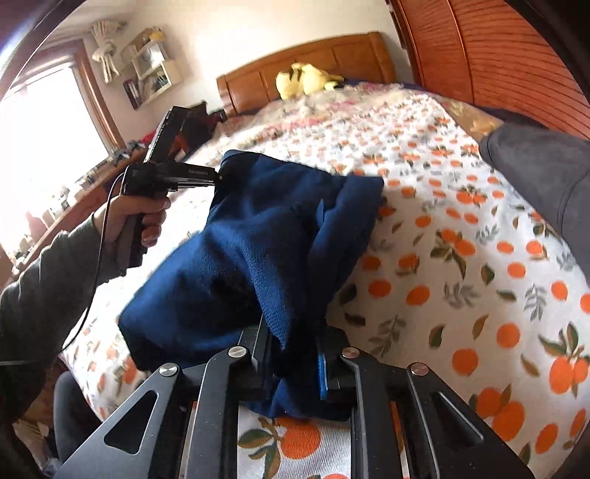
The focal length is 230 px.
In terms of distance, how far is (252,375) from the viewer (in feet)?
0.239

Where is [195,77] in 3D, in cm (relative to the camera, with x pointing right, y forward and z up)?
(-90.4, 147.8, 159.4)

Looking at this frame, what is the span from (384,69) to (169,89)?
1.946 metres

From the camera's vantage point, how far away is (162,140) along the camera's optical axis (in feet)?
0.763

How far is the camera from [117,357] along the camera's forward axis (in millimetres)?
259

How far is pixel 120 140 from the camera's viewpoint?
56.19 inches

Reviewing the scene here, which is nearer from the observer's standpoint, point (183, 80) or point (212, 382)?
point (212, 382)

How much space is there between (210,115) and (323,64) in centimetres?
106.9

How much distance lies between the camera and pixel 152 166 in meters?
0.199

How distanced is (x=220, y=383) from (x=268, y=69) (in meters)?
2.016

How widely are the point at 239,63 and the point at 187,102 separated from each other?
62.9cm

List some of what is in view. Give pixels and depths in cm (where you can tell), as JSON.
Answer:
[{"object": "grey garment", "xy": [546, 177]}, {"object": "yellow plush toy", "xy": [306, 83], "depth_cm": 125.3}, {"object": "wooden headboard", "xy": [332, 55]}, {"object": "blue garment", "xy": [258, 240]}]

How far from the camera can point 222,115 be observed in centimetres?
167.0

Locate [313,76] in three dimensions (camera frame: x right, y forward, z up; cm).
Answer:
(13.7, 123.6, 122.5)

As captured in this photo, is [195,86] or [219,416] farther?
[195,86]

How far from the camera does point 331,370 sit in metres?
0.076

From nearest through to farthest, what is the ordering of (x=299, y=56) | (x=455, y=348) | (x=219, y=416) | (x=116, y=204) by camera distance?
(x=219, y=416)
(x=455, y=348)
(x=116, y=204)
(x=299, y=56)

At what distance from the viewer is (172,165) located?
0.206m
